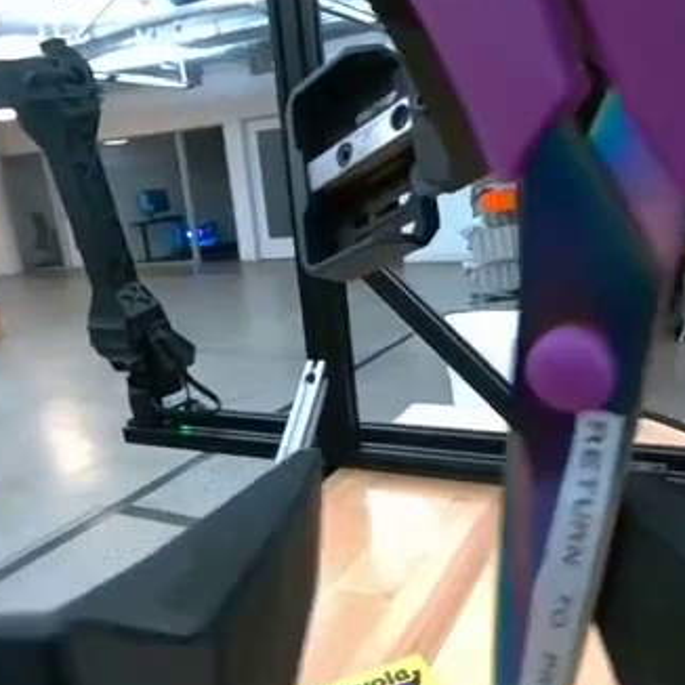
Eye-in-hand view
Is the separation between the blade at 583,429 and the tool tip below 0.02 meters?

no

